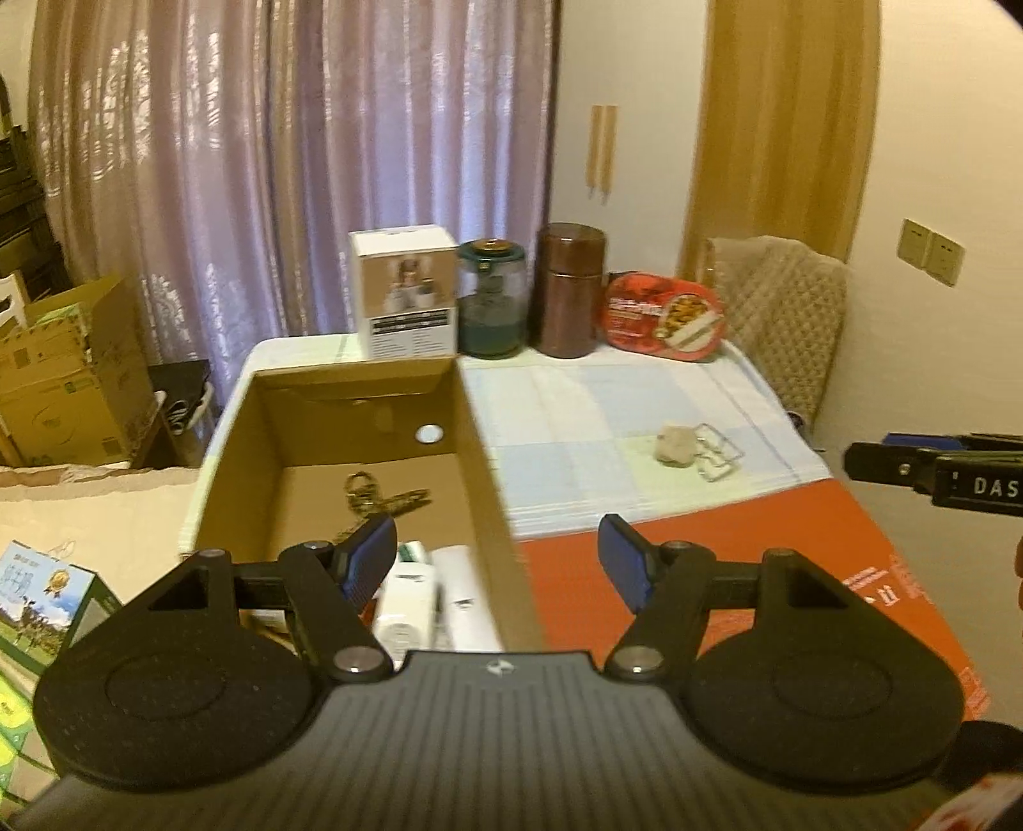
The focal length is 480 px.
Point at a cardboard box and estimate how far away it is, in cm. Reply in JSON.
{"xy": [403, 270], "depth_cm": 59.6}
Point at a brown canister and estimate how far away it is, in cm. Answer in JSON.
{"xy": [570, 252], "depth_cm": 65.5}
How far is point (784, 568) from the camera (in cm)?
8.0
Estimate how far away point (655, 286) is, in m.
0.720
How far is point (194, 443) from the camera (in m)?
1.352
